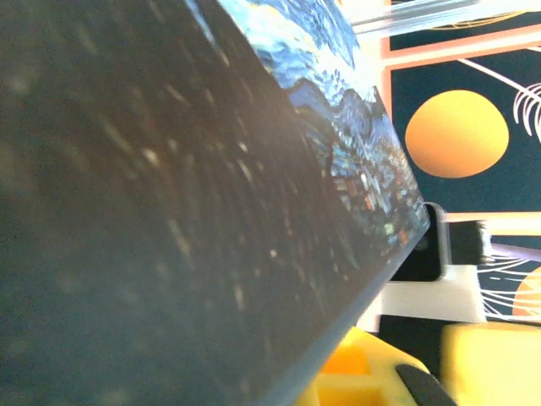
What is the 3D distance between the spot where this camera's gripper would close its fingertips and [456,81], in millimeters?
736

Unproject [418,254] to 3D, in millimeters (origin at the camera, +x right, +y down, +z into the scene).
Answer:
(80, 26, 177)

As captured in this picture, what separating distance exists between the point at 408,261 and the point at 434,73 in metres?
0.640

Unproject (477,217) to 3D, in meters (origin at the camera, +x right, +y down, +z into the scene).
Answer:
(0.393, 0.024, 0.626)

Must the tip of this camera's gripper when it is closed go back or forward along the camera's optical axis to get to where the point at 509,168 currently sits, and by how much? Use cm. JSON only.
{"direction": "forward", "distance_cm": 52.0}

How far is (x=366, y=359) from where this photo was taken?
0.212 feet

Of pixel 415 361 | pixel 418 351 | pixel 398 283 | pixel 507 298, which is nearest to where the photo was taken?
pixel 415 361

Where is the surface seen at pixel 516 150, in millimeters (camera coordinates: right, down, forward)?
(458, -100, 613)

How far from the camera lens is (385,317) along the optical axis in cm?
17.4

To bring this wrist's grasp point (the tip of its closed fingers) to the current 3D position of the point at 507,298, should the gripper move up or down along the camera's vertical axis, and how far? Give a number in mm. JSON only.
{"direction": "down", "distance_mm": 133}

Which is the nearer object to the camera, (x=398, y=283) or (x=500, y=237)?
(x=398, y=283)

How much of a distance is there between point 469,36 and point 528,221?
0.377m

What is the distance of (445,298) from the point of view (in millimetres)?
165

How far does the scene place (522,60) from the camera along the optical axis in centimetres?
62.3

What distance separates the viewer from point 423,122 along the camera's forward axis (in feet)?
2.221

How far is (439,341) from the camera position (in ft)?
0.499

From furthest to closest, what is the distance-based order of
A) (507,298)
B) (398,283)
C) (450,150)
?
(450,150), (507,298), (398,283)

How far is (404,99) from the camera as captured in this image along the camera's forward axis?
0.695 meters

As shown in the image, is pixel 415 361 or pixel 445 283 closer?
pixel 415 361

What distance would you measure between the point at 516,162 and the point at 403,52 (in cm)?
31.4

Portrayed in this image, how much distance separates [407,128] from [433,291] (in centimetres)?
59.2

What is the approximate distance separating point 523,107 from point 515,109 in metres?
0.013

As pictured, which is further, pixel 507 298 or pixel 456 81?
pixel 456 81

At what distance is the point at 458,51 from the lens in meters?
0.666

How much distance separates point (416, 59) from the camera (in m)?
0.695

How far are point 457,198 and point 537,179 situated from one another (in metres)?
0.131

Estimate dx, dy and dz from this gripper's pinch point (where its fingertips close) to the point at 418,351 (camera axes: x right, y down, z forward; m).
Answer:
(0.069, 0.034, 0.062)
